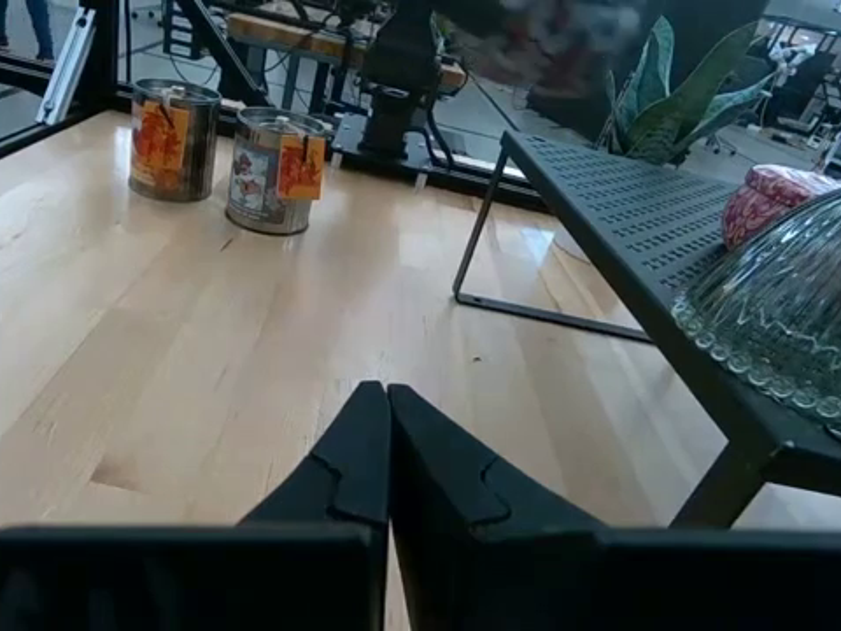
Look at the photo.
**The orange tag at (300, 160) less wide than 0.02 meters?
(A) Yes
(B) No**
B

**How far into the scene is the orange tag at (300, 160), counting from the camera?
(A) 0.457 meters
(B) 0.829 meters**
A

